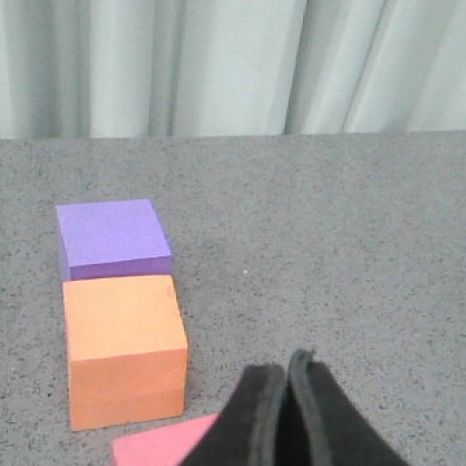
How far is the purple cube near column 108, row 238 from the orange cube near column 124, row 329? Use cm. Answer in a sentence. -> A string stretched from the purple cube near column 108, row 238 to the orange cube near column 124, row 329 would measure 7.7 centimetres.
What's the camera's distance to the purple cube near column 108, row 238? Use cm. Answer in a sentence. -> Seen from the camera, the purple cube near column 108, row 238 lies at a depth of 39.1 centimetres.
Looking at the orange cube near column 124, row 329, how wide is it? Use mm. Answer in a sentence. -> The span of the orange cube near column 124, row 329 from edge to edge is 59 millimetres.
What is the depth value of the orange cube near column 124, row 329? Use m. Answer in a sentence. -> Relative to the camera, the orange cube near column 124, row 329 sits at a depth of 0.337 metres.
